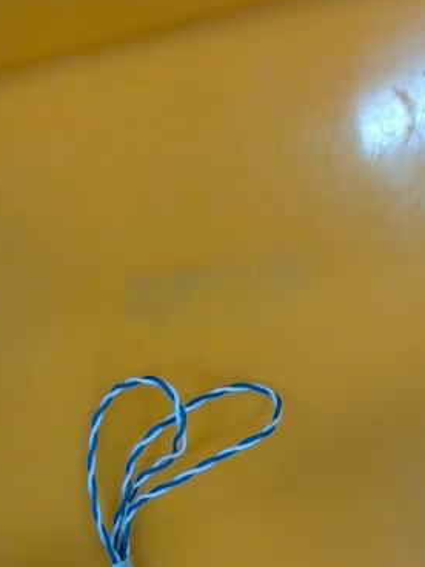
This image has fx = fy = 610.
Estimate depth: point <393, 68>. 16.8 cm
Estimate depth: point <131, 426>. 17.3 cm
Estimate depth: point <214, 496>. 17.6 cm
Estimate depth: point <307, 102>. 16.7 cm
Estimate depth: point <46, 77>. 16.2 cm
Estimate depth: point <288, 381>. 17.4 cm
